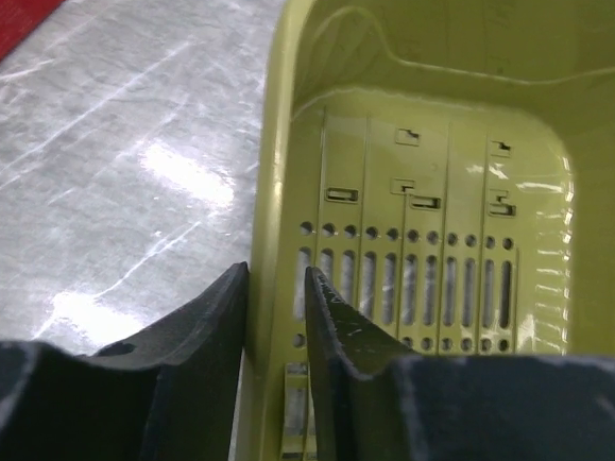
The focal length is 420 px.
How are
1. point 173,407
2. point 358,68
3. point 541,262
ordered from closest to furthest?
point 173,407
point 358,68
point 541,262

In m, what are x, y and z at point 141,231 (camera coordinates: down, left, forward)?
(0.000, 0.115, 0.283)

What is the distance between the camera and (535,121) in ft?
1.06

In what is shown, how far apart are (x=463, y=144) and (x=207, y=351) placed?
0.921 ft

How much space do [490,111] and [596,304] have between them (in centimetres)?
16.1

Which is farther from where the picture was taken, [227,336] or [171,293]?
[171,293]

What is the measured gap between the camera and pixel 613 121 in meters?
0.29

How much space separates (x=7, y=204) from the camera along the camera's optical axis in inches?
10.49

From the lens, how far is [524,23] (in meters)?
0.23

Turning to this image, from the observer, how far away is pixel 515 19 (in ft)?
0.74

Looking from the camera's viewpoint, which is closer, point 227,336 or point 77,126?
point 227,336

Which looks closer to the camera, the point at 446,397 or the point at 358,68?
the point at 446,397

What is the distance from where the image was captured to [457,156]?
0.31m

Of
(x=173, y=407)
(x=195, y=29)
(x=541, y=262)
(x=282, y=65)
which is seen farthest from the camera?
(x=541, y=262)

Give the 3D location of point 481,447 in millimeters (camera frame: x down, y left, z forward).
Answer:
(15, -12, 30)

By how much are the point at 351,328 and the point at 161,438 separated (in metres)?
0.04

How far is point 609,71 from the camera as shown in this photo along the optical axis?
0.26 meters

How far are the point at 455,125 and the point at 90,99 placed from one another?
0.26m

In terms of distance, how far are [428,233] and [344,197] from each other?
0.07 metres

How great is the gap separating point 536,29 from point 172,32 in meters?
0.24

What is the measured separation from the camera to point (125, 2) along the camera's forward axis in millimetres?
287

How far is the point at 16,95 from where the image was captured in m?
0.27

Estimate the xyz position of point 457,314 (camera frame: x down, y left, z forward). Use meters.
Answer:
(0.063, -0.111, 0.313)
